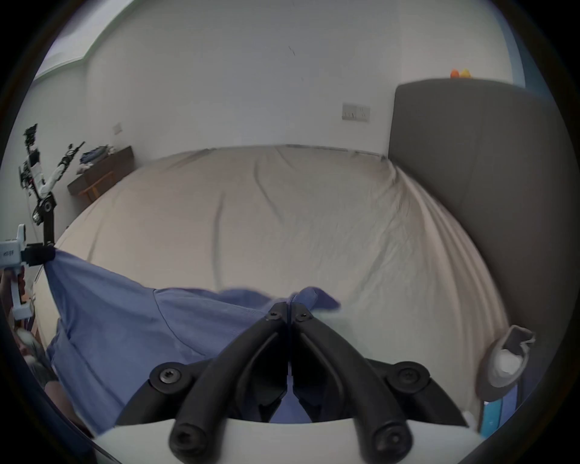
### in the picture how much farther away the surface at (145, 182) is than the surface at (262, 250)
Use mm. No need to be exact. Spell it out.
Three hundred eighty-six millimetres.

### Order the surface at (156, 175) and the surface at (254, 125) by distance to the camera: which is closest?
The surface at (156, 175).

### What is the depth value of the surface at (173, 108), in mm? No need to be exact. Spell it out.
Eight hundred seventy-three millimetres.

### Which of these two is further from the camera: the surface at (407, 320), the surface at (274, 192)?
The surface at (274, 192).

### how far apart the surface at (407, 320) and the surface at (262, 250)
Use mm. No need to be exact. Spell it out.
Two hundred ninety-seven millimetres.

